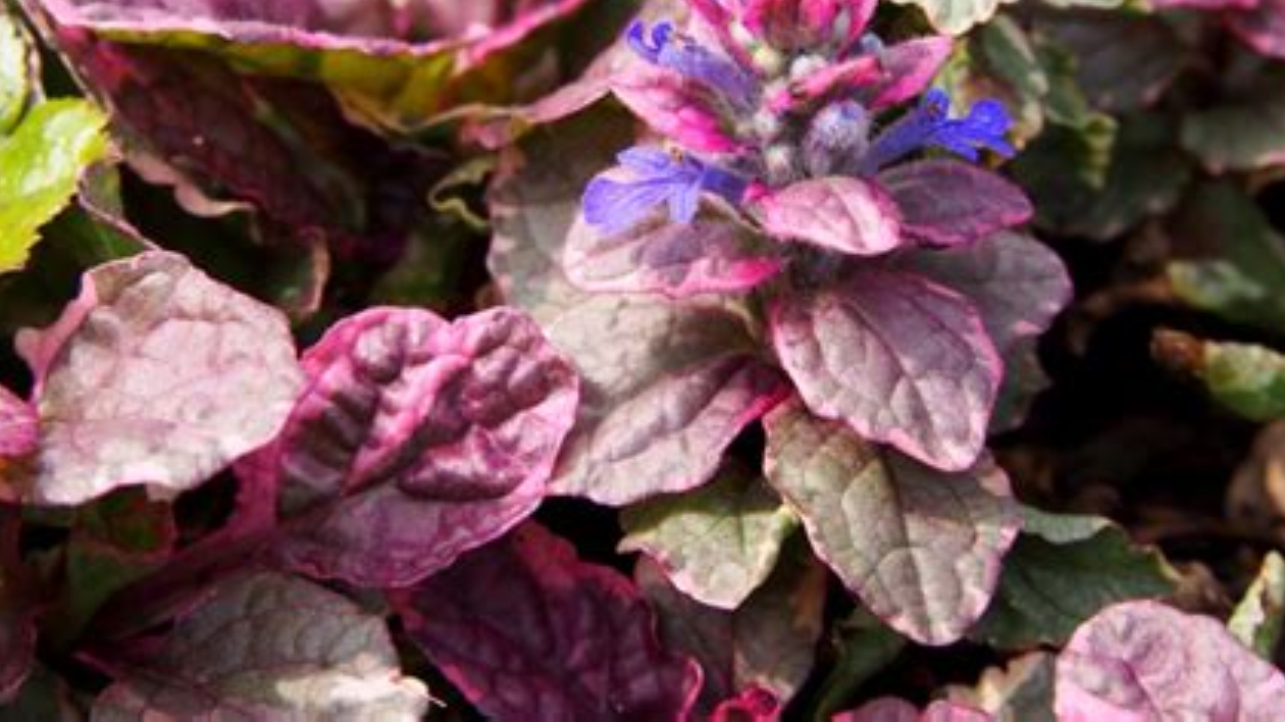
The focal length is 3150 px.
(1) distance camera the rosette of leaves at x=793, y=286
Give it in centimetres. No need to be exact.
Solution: 32 centimetres from the camera.
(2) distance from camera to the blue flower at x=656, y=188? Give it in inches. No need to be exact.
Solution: Looks like 12 inches.
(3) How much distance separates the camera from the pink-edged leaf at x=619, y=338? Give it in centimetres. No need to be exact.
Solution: That's 32 centimetres.
